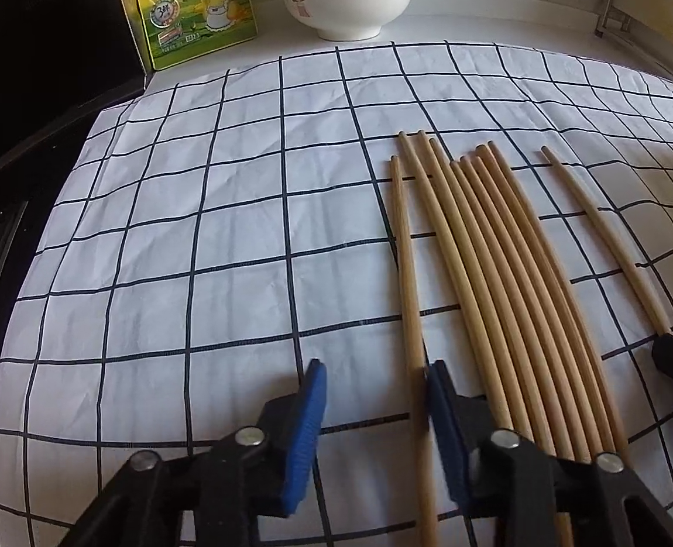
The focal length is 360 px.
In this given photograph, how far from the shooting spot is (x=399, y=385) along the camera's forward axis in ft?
0.40

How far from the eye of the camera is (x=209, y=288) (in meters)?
0.15

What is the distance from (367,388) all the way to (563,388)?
7.5 cm

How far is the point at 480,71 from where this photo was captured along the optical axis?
0.24 meters

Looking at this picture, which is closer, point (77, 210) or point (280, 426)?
point (280, 426)

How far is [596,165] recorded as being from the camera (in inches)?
7.08

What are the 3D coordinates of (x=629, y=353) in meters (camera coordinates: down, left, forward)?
(0.035, -0.127, 0.114)

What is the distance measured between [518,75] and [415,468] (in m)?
0.30

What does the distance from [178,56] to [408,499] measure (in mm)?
436

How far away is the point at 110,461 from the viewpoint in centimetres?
11.0

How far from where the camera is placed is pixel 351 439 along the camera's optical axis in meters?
0.11

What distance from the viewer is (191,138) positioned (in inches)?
8.60

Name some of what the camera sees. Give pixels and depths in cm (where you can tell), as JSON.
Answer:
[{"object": "white checked cloth", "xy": [201, 239], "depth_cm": 16.9}, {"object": "metal rack", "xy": [664, 24]}]

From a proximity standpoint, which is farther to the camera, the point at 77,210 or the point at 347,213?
the point at 77,210

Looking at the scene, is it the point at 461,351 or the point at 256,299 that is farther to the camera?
the point at 256,299

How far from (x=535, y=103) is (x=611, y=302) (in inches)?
6.87

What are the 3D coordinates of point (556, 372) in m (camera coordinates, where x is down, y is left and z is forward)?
(0.038, -0.083, 0.114)

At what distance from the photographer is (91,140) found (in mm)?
232
